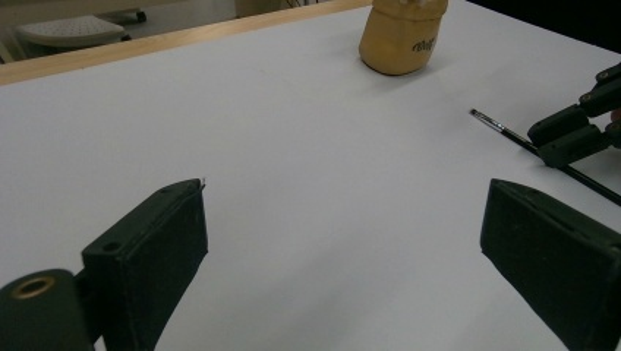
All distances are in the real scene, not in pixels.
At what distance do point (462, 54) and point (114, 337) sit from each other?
1.482 feet

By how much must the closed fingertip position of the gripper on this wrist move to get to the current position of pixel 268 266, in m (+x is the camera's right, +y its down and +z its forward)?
(-0.034, 0.045, 0.069)

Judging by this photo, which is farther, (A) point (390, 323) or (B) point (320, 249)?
(B) point (320, 249)

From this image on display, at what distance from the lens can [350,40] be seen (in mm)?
410

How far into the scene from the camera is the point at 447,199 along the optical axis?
0.228 meters

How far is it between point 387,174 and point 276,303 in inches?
4.96

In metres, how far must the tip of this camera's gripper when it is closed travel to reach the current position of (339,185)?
0.118

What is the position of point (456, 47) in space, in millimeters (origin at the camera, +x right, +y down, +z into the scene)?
(192, -169, 416)

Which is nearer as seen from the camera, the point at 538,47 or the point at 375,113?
the point at 375,113

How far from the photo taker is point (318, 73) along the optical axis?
344 mm

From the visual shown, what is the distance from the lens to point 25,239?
0.606ft

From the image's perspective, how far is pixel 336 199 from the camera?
0.221m

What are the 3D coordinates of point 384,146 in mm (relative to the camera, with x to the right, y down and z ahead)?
(61, -24, 264)

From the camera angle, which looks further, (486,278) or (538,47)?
(538,47)

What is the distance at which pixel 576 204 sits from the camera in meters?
0.232

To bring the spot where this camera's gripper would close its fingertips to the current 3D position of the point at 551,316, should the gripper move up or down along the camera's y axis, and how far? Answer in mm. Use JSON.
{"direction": "down", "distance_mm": 24}

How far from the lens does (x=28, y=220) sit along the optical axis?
7.62 inches

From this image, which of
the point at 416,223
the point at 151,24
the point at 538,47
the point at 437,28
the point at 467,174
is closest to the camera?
the point at 416,223

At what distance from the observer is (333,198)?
22.2cm

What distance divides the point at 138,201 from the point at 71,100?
15.1 cm

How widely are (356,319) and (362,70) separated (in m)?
0.273

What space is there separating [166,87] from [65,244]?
0.579ft

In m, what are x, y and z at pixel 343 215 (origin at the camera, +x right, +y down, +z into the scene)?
(0.022, 0.027, 0.211)

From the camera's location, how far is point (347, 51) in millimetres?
387

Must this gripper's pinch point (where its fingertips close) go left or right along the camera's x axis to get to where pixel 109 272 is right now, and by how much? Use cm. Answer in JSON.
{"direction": "left", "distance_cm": 4.7}

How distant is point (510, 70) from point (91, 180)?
17.39 inches

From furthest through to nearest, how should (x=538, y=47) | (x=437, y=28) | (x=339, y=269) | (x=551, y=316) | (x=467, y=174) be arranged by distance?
(x=538, y=47)
(x=437, y=28)
(x=467, y=174)
(x=339, y=269)
(x=551, y=316)
